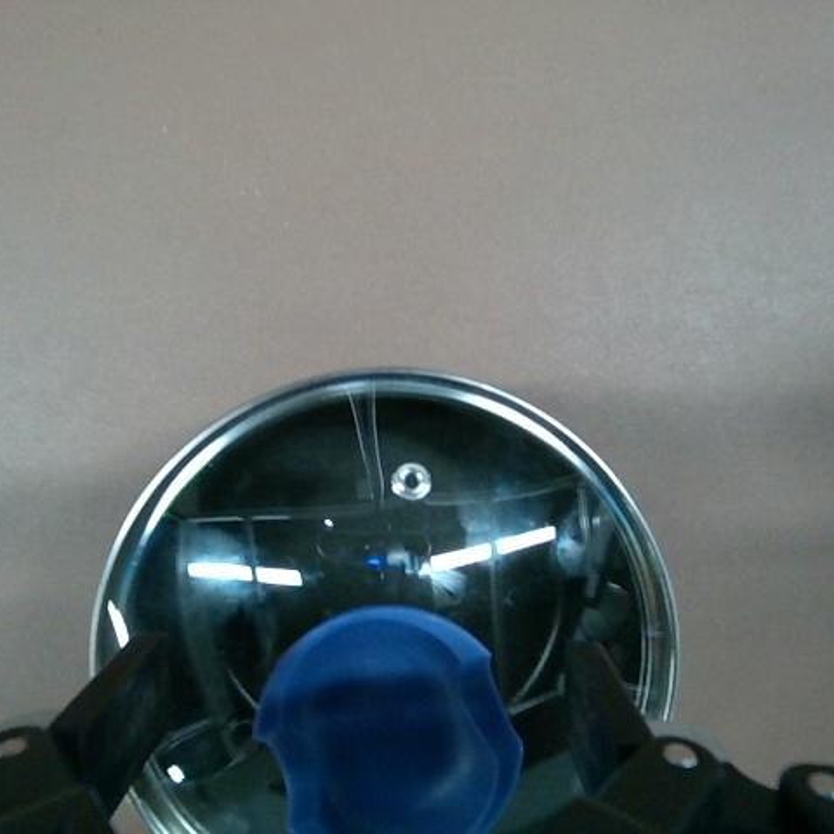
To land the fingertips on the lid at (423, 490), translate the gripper 1.4 cm right, 3.9 cm up and 3.9 cm forward.
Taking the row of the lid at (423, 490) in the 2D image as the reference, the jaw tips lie below it.
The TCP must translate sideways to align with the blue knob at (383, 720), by 0.4 cm right.
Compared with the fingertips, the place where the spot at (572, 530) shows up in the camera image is higher.
